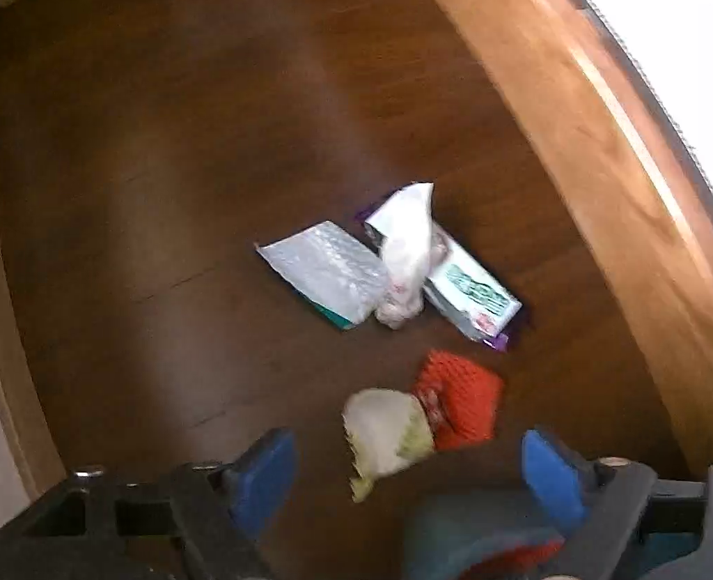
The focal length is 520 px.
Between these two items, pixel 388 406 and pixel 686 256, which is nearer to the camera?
pixel 686 256

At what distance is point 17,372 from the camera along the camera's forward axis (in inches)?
15.91

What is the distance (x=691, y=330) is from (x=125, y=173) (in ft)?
1.717

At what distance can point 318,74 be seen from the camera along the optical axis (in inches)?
21.54

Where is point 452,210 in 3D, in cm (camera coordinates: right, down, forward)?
(10.0, -8.3, 53.6)

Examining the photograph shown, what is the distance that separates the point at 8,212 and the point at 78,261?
0.365 feet

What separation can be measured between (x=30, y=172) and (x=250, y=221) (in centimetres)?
26.2

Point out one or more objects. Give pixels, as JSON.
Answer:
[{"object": "wad", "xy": [387, 430]}]

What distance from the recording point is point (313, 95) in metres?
0.540

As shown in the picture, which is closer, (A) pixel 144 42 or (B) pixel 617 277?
(B) pixel 617 277

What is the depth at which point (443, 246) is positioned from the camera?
481mm

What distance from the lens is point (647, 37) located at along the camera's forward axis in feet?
0.826

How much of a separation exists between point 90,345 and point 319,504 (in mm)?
262

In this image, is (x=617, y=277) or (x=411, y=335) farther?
(x=411, y=335)

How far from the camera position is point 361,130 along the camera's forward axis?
53.9 cm

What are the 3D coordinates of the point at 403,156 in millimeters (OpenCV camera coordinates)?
(48, -142, 540)

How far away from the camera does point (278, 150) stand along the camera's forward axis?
519 mm

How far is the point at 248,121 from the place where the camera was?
522 millimetres
